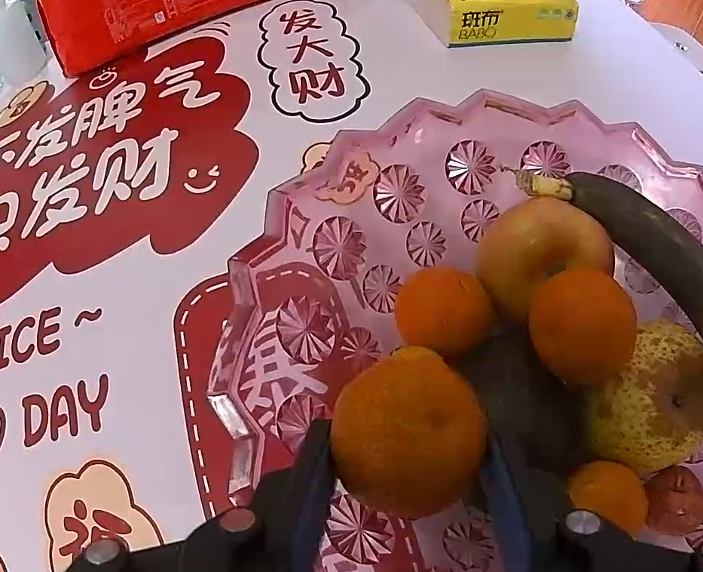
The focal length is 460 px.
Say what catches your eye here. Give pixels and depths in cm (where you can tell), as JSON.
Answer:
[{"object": "pink cut-glass plate", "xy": [452, 115]}, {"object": "speckled pear", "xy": [655, 402], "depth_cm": 14.4}, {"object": "dark overripe banana", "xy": [655, 236], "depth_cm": 18.4}, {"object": "large orange", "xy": [407, 436], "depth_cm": 9.3}, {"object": "yellow tissue box", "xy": [497, 6], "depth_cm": 32.4}, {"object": "yellow-red apple", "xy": [539, 251], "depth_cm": 18.3}]

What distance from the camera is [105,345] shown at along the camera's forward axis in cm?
24.2

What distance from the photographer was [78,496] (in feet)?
0.654

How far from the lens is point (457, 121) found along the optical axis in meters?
0.222

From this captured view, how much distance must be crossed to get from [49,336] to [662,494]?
33.7 cm

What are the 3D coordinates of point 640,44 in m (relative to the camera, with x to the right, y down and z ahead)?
(0.296, -0.266, 0.373)

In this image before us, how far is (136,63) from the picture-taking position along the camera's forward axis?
39.1cm

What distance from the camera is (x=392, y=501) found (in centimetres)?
9.3

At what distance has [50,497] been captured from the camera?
0.199m

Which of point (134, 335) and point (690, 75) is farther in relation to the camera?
point (690, 75)

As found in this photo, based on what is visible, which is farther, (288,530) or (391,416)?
(391,416)

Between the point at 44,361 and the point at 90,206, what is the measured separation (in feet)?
0.383

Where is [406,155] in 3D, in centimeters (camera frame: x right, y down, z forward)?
(2.6, -6.4, 22.0)

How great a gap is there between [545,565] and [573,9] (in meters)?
0.439

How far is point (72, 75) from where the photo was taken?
385 millimetres

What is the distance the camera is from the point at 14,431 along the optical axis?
0.716 feet

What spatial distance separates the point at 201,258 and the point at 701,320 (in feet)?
0.869

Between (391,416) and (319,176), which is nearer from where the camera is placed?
(391,416)
